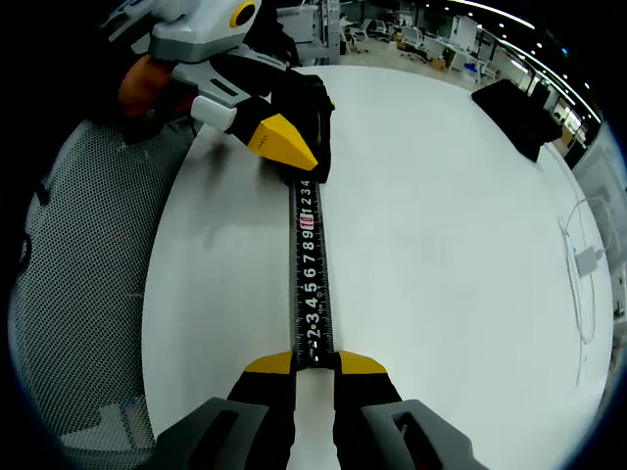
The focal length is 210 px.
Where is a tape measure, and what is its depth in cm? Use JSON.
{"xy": [314, 350], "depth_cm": 10.6}
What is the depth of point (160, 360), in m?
0.118
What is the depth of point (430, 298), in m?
0.133
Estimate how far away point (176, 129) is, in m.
0.223
